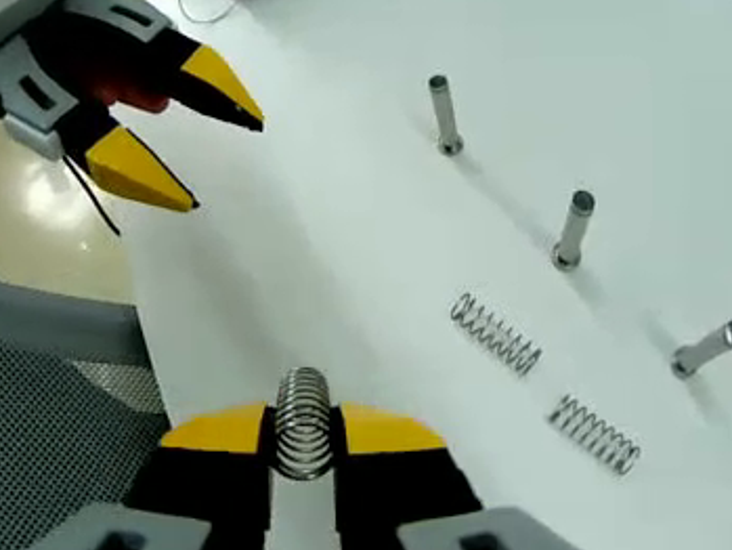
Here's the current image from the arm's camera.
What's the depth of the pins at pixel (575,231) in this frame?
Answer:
approx. 190 millimetres
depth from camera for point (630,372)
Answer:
approx. 194 millimetres
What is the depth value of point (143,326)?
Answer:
approx. 283 millimetres
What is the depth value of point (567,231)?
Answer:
approx. 195 millimetres
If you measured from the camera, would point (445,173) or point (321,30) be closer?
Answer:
point (445,173)
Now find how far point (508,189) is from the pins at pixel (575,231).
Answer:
approx. 70 millimetres
